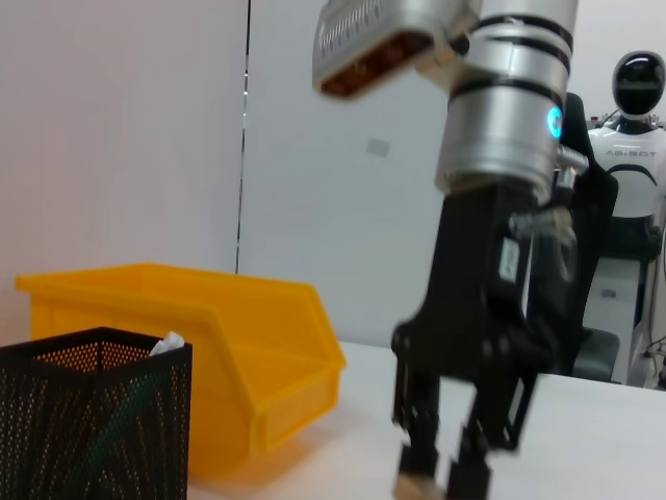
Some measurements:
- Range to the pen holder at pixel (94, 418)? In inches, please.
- Looks like 11.7 inches.
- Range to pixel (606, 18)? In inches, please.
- Looks like 103.4 inches.
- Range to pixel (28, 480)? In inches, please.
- Looks like 12.5 inches.
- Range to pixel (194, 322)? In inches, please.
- Looks like 16.1 inches.
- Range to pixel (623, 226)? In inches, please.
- Looks like 89.3 inches.
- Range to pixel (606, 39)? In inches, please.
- Looks like 103.5 inches.
